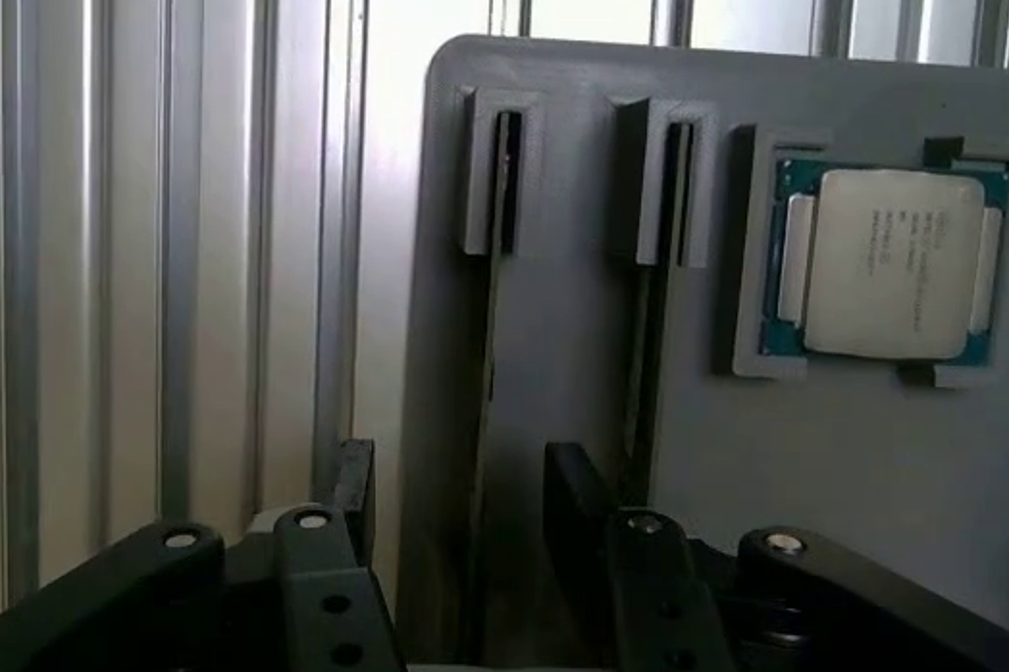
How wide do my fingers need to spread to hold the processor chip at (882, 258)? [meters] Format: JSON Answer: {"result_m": 0.052}
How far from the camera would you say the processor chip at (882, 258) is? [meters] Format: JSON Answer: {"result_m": 0.169}
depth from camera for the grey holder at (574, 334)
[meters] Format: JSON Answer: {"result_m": 0.184}
